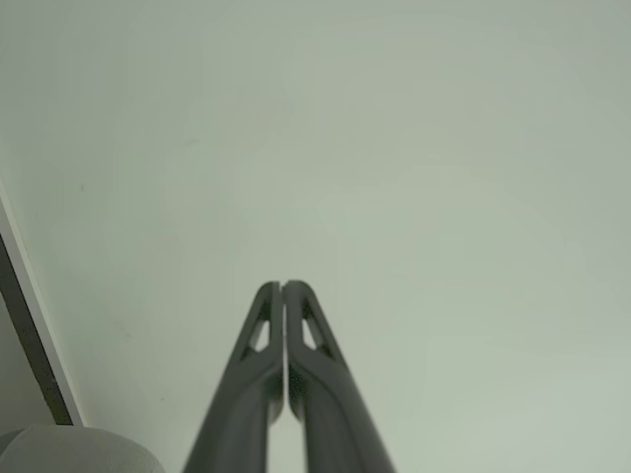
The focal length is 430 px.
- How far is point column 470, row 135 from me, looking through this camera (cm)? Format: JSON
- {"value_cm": 64.0}
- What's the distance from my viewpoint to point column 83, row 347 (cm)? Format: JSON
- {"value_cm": 78.9}
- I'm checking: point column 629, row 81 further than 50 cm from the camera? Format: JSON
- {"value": true}
